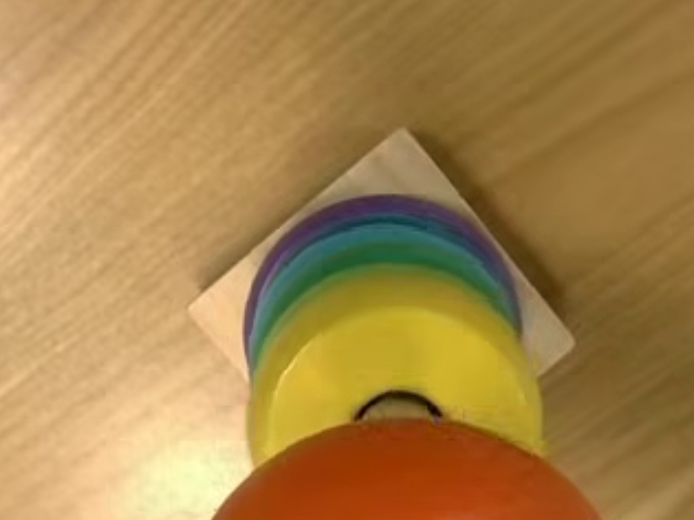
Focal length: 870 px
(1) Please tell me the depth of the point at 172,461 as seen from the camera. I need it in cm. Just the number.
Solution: 28
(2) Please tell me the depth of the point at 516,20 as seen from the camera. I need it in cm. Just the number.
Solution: 27
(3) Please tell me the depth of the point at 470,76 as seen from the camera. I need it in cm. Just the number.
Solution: 27
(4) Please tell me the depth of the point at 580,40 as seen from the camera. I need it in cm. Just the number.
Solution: 27
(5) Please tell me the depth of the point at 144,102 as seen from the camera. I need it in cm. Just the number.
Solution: 27
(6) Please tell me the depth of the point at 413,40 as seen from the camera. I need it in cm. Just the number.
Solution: 27
